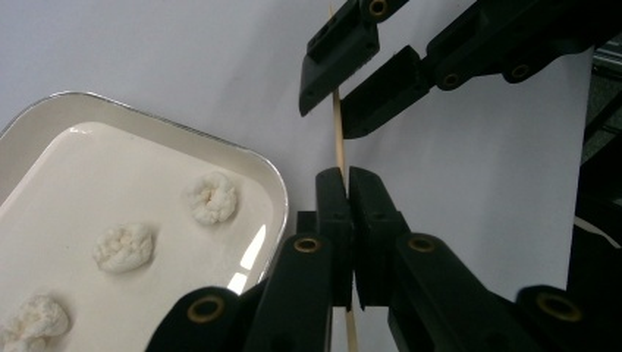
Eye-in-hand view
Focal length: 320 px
Tell me the distance from the camera to the spot at (203,77).
a: 19 centimetres
b: 62 centimetres
c: 28 centimetres
d: 42 centimetres
-> a
What distance separates the spot at (187,140) from the camera?
a: 11 centimetres
b: 23 centimetres
c: 16 centimetres
d: 8 centimetres
-> c
distance from camera to the spot at (267,179)?
a: 15 centimetres
b: 29 centimetres
-> a
At what distance from the camera does the spot at (72,320) appear?
a: 14 centimetres
b: 20 centimetres
c: 30 centimetres
d: 10 centimetres
-> a
